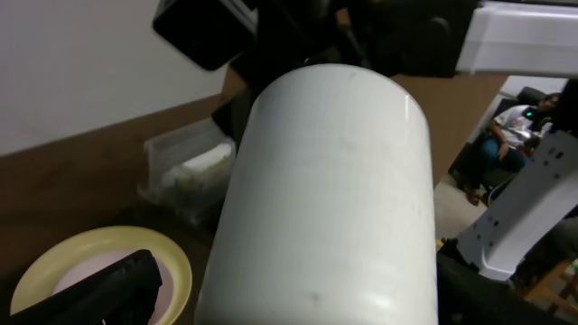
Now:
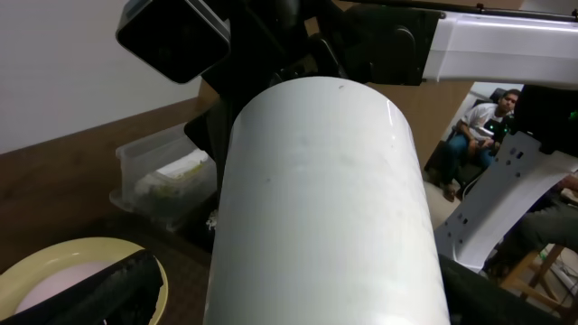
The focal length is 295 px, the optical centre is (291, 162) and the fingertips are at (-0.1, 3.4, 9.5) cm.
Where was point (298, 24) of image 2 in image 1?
[329, 15]
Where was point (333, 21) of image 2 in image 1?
[365, 11]
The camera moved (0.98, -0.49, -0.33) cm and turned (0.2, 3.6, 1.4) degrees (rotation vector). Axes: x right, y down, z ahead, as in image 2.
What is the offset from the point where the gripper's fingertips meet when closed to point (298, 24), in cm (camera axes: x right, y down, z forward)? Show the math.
Match in image 1: (329, 15)
Lens distortion: small
Without the rotation = (329, 15) rotated by (-0.2, -3.6, -1.4) degrees = (307, 16)
Disparity in x = 307 − 298 = 9 px, too small to triangulate
Depth ≈ 20.8 cm
Right of the camera = (x − centre x) × depth ÷ focal length = (298 − 291) × 20.8 ÷ 295 = 0.5 cm
Down from the camera = (y − centre y) × depth ÷ focal length = (24 − 162) × 20.8 ÷ 295 = -9.7 cm
From the fingertips = (right, down, depth) − fingertips = (0.5, -9.7, 20.8) − (-0.1, 3.4, 9.5) = (0.6, -13.1, 11.3) cm
Between the fingers? no
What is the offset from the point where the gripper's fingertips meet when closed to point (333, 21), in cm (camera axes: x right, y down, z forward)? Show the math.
Match in image 1: (365, 11)
Lens distortion: small
Without the rotation = (365, 11) rotated by (-0.2, -3.6, -1.4) degrees = (342, 13)
Disparity in x = 342 − 333 = 9 px, too small to triangulate
Depth ≈ 21.9 cm
Right of the camera = (x − centre x) × depth ÷ focal length = (333 − 291) × 21.9 ÷ 295 = 3.1 cm
Down from the camera = (y − centre y) × depth ÷ focal length = (21 − 162) × 21.9 ÷ 295 = -10.5 cm
From the fingertips = (right, down, depth) − fingertips = (3.1, -10.5, 21.9) − (-0.1, 3.4, 9.5) = (3.2, -13.9, 12.4) cm
Between the fingers? no
